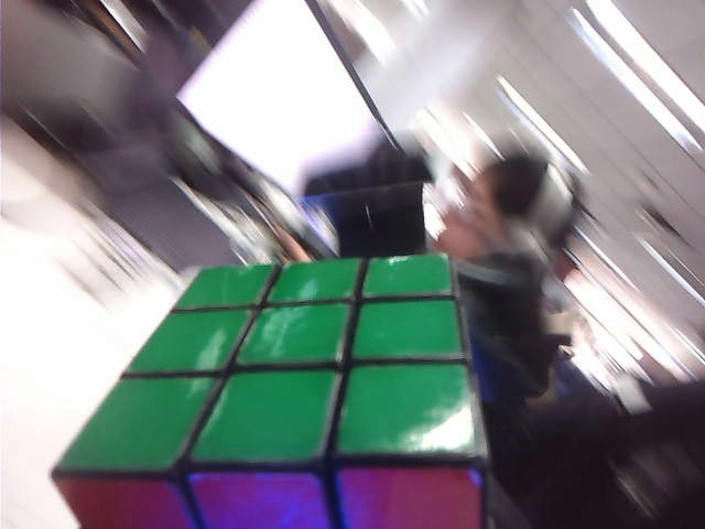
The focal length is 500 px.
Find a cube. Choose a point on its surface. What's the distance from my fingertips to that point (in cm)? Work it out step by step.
Where the fingertips would meet: pixel (313, 466), depth ≈ 9.5 cm
Cube: pixel (304, 333), depth ≈ 8.4 cm
Forward = object depth − fingertip depth = 8.4 − 9.5 = -1.1 cm
Right of the fingertips ≈ 0.0 cm
Down from the fingertips ≈ -2.7 cm
Straight-line distance = √(forward² + right² + down²) = √((-1.1)² + 0.0² + (-2.7)²) = 2.9 cm
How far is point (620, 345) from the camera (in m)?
4.580
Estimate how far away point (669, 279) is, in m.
4.355
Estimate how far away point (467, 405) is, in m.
0.066
